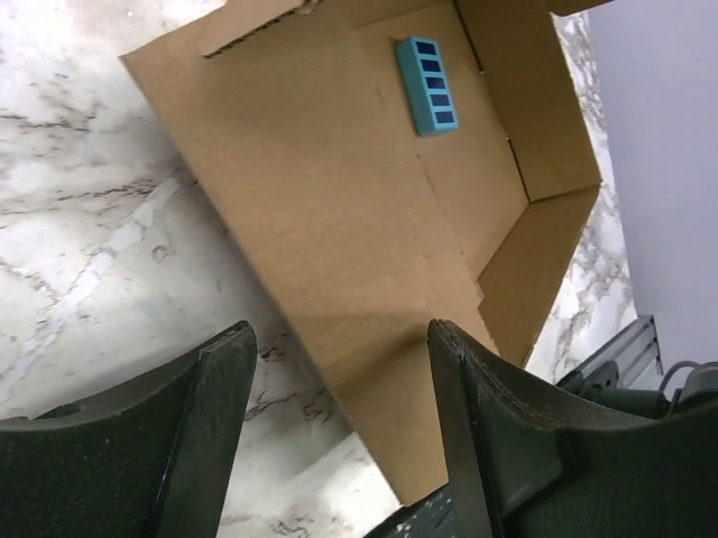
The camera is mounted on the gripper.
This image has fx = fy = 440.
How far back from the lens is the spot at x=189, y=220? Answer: approx. 16.8 cm
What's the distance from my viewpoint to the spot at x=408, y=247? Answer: approx. 15.0 cm
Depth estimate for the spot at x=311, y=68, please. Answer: approx. 13.0 cm
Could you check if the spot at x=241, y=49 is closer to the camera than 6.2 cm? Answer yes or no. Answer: no
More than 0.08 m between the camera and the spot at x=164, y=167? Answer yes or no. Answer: yes
